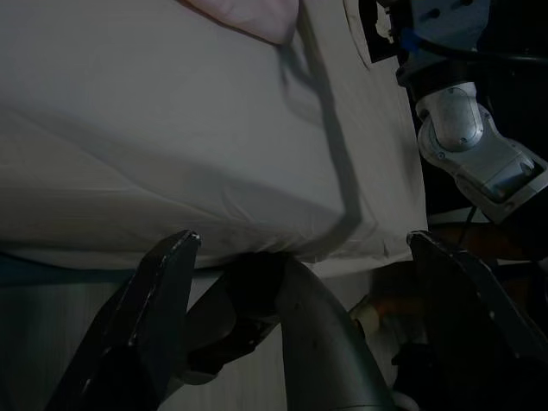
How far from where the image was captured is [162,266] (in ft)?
0.27

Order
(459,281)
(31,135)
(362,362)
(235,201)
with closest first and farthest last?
(459,281)
(31,135)
(235,201)
(362,362)

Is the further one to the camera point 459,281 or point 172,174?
point 172,174

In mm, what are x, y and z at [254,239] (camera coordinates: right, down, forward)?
(-14, 25, 255)

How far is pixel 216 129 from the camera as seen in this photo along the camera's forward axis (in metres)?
0.18

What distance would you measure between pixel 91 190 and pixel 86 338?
9.5 cm

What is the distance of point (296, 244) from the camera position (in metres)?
0.31

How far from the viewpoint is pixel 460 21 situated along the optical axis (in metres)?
0.22

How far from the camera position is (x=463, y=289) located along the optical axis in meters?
0.08

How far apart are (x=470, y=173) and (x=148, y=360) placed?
0.886 ft

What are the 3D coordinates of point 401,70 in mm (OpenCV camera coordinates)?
(97, -103, 265)

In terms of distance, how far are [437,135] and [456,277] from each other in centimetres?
21.8

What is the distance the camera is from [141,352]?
6.6cm

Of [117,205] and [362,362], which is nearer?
[117,205]

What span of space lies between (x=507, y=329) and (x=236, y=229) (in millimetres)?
169

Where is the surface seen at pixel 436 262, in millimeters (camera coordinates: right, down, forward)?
(42, 15, 91)

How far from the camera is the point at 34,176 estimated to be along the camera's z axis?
0.13 m

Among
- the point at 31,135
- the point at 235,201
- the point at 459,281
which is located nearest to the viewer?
the point at 459,281

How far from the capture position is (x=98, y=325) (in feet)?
0.23

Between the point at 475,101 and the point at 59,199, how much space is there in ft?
0.88

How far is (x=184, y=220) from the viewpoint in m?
0.19

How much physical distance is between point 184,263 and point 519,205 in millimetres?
261

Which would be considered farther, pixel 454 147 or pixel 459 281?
pixel 454 147
